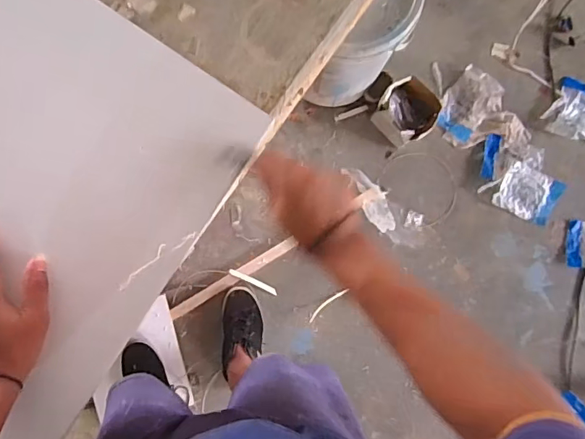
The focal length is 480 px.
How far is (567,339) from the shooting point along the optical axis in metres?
1.39

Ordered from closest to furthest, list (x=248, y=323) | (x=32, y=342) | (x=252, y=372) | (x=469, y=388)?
(x=469, y=388) → (x=32, y=342) → (x=252, y=372) → (x=248, y=323)

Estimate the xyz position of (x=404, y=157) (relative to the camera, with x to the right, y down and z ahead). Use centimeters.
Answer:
(32.4, -17.8, 140.3)

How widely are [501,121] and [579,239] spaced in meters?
0.41

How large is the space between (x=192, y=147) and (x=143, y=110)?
0.198 feet

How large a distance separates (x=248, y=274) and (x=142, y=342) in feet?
1.06

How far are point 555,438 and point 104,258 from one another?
1.314 feet

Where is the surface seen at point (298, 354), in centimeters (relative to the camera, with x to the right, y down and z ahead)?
(1.3, 36.2, 128.1)

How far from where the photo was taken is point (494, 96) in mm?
1399

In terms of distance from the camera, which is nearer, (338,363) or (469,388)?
(469,388)

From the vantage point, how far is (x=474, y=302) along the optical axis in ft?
4.47

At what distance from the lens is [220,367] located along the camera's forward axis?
1.28m

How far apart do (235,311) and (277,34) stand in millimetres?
870

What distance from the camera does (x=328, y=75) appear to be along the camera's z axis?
3.850ft

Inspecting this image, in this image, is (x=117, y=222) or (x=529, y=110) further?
(x=529, y=110)

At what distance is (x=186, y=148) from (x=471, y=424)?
350 mm

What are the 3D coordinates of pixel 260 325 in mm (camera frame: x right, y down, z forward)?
(-87, 285, 1283)

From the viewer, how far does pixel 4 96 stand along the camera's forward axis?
0.48 m

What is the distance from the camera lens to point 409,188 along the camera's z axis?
4.607 ft

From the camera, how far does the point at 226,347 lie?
4.081 feet

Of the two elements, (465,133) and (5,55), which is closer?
(5,55)

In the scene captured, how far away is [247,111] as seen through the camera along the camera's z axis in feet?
1.56

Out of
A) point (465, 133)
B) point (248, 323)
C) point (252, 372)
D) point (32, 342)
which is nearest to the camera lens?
point (32, 342)
